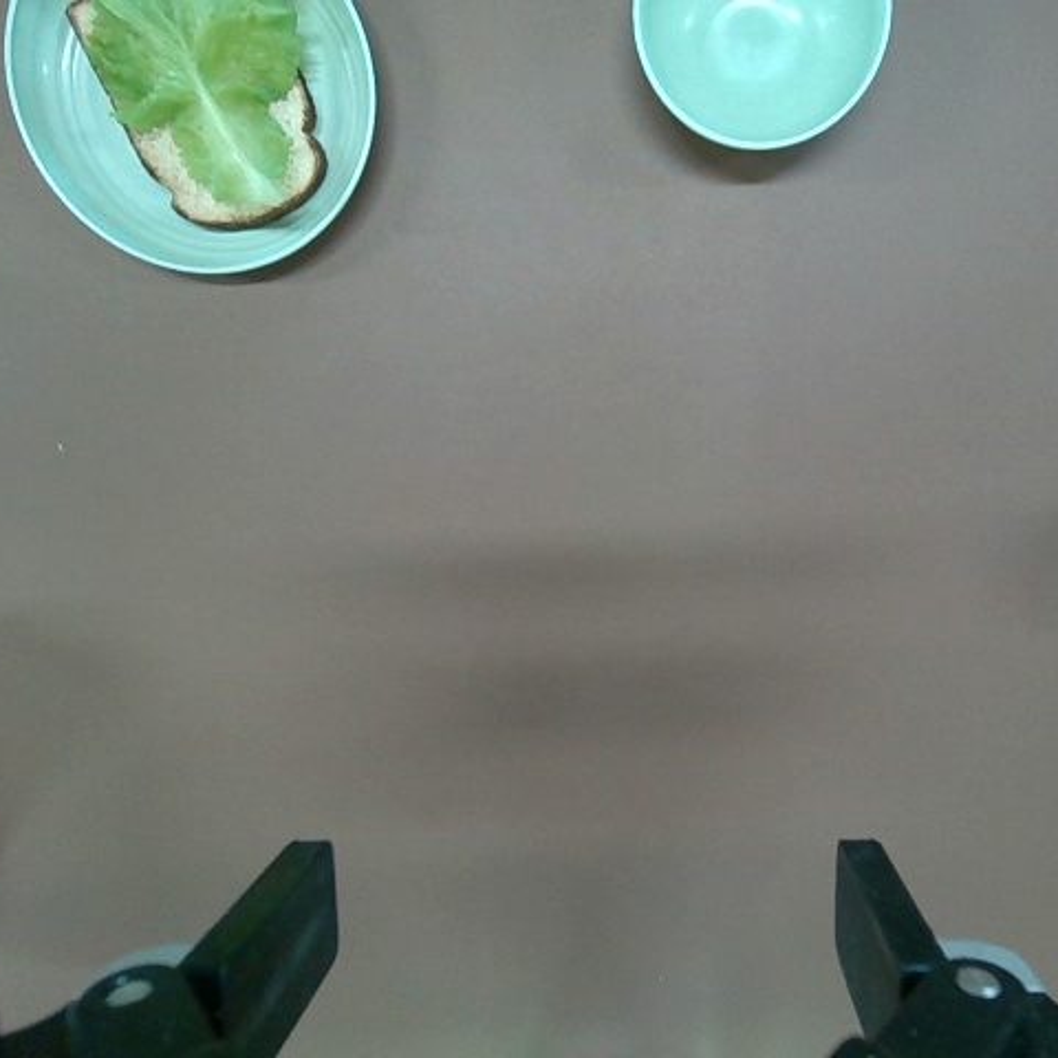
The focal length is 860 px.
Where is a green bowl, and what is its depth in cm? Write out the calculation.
Position in the image: (759, 76)
Edge pixels: (646, 74), (873, 74)
Size in the image = 873 - 646 = 227 px
Real size ≈ 12.2 cm
Distance from the camera = focal length × real size / size in the image = 860 × 12.2 / 227 = 46.2 cm
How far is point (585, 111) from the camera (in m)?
0.497
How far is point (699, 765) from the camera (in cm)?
58.2
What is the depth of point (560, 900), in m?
0.600
